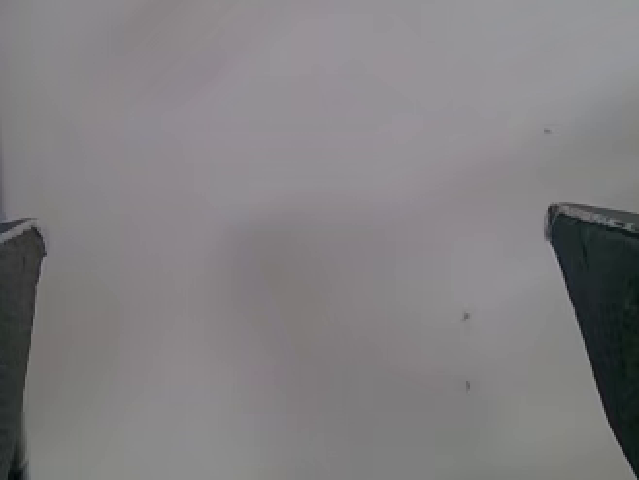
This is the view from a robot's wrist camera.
Which one is more distant from the lens: point (6,430) or point (228,403)? Point (228,403).
What distance is point (282,327) from the camera at in cm? 14.4 centimetres.
distance from camera to point (243,327) in cm? 14.6 centimetres.
Quick sanity check: point (303,412) more than 9.9 centimetres out from the camera? Return a boolean. True
Point (228,403) and point (426,300): distance in cm? 4.1 centimetres.
